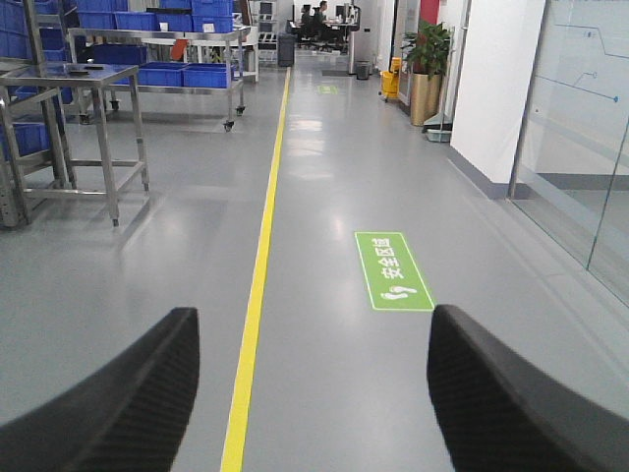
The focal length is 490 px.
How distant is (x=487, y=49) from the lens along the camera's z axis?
349.4 centimetres

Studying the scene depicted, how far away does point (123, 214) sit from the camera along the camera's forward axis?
2872mm

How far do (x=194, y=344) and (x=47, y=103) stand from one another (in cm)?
336.4

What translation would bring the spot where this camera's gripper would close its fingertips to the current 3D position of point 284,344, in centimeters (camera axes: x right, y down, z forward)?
(-11.5, 43.0, 169.0)

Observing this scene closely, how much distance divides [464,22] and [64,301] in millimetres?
4042

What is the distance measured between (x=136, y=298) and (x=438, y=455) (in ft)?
4.378

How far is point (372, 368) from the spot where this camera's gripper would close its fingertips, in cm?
167.4

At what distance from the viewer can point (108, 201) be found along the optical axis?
8.772ft

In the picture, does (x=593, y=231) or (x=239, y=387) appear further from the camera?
(x=593, y=231)

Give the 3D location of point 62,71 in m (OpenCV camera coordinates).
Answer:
(-1.341, -0.793, 2.598)

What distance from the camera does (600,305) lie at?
7.089ft

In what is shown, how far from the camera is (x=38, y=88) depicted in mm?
2873

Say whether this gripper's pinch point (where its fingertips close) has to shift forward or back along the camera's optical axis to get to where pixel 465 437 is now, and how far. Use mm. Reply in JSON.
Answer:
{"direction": "back", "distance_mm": 22}

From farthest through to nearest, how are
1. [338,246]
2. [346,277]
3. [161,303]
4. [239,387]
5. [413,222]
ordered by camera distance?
[413,222] → [338,246] → [346,277] → [161,303] → [239,387]

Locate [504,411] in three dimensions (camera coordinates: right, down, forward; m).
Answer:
(0.031, 0.031, 0.081)

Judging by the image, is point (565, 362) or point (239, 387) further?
point (565, 362)

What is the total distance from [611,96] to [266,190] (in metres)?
2.040

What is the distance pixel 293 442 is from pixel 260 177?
93.98 inches

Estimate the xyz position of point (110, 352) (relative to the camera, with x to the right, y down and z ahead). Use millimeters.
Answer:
(-726, 467, 1737)

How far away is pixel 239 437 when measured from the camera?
141.6 centimetres

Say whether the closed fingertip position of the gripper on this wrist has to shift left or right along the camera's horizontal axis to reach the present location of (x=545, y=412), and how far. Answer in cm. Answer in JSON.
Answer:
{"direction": "right", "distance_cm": 3.4}

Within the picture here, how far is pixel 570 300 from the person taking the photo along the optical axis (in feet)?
7.166

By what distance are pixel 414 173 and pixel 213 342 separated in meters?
2.449

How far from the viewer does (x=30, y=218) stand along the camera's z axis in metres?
2.732

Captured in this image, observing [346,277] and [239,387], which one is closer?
[239,387]

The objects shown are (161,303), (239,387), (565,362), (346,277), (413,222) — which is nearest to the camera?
(239,387)

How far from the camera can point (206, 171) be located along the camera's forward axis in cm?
366.8
